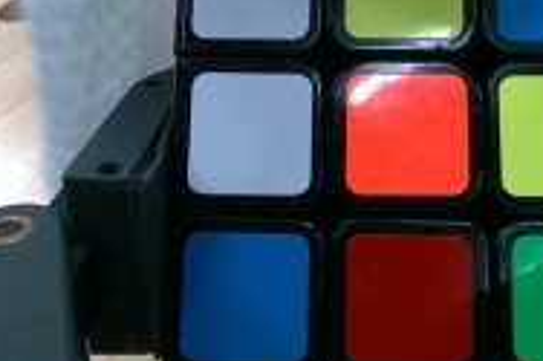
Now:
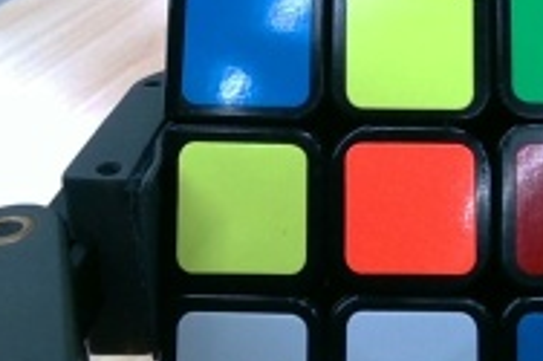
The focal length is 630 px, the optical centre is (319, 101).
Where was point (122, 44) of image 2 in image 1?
[19, 76]
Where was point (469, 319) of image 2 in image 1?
moved
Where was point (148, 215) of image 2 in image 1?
on the gripper
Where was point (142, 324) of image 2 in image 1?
on the gripper
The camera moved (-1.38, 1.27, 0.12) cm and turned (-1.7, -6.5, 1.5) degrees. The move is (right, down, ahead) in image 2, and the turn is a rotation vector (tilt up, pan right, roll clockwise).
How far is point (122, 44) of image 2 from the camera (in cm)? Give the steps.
Same point in image 1: (19, 76)
Lens distortion: small
Corrected for the turn = (19, 76) rotated by (1.7, 6.5, -1.5) degrees = (101, 65)
Shift in x = 101 - 122 = -21 px
Pixels from centre = 101 - 319 = -218 px
Depth = (focal length × move right - pixels from centre × move ahead) / shift = (630 × (-1.38) - (-218) × 0.12) / (-21) = (-869.4 - (-26.16)) / (-21) = -843.24 / (-21) = 40.2 cm
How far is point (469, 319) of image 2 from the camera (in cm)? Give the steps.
Same point in image 1: it moved, so can't triangulate
Depth by eye ≈ 7.6 cm
